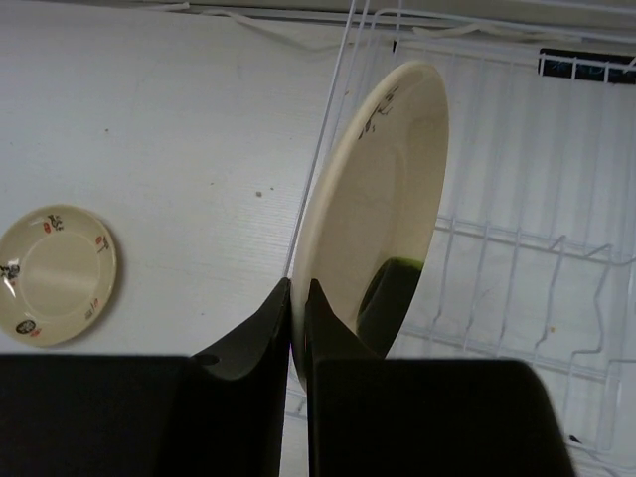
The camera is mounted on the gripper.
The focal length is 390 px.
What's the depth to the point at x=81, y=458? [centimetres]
It's 2.8 centimetres away.

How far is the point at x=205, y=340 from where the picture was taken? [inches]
I'd estimate 15.8 inches.

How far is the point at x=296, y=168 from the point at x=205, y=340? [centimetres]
approx 20.6 centimetres

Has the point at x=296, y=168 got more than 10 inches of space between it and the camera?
Yep.

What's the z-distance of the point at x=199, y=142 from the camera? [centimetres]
The depth is 44.5 centimetres.

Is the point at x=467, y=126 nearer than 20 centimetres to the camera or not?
Nope.

